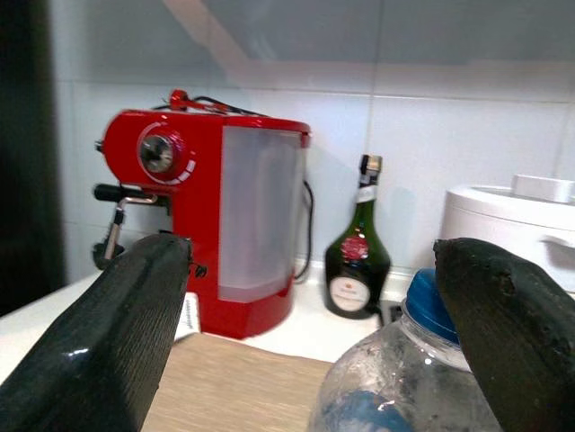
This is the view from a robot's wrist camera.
In camera coordinates, the point at column 560, row 159 has a depth of 21.6 inches.
In camera coordinates, the point at column 474, row 295 has a depth of 3.2 inches.
In camera coordinates, the point at column 547, row 320 has a depth of 2.4 inches.
In camera coordinates, the point at column 239, row 375 has a depth of 15.2 inches.
In camera coordinates, the point at column 391, row 172 has a depth of 23.5 inches.
In camera coordinates, the point at column 330, row 241 has a depth of 25.0 inches.
The depth of the point at column 353, row 309 is 20.8 inches.
